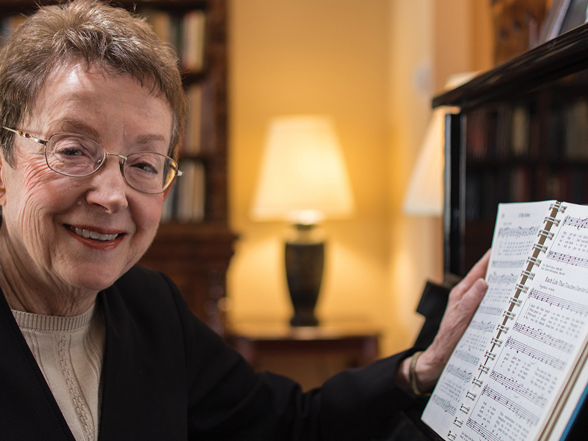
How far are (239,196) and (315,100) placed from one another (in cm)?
67

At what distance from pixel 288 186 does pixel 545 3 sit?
1357mm

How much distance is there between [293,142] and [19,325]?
1.91 metres

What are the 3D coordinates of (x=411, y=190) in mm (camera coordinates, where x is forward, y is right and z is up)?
(2086, 425, 111)

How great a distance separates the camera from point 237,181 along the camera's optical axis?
122 inches

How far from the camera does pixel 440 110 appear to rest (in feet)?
6.72

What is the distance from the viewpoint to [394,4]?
10.1 feet

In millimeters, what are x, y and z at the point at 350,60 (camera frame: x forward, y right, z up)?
(3143, 308, 879)

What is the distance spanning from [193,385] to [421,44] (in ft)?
6.72

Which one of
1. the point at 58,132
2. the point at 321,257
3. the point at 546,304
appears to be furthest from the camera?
the point at 321,257

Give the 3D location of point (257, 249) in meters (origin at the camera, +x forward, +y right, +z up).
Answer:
(3.12, -0.20, -0.16)

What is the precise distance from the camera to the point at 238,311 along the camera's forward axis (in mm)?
3155

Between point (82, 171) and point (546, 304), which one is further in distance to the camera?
point (82, 171)

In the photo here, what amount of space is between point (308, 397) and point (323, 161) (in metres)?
1.68

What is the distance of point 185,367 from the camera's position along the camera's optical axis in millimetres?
1051

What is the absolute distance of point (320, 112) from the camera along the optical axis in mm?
3153

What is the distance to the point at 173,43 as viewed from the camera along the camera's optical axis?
2.74m

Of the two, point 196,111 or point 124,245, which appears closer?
point 124,245

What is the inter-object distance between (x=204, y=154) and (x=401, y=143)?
0.99 meters

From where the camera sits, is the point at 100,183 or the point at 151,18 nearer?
the point at 100,183

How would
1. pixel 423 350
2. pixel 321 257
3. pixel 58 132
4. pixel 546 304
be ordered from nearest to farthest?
pixel 546 304
pixel 58 132
pixel 423 350
pixel 321 257

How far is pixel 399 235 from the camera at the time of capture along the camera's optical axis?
297cm

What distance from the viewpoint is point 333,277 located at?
3.17 m
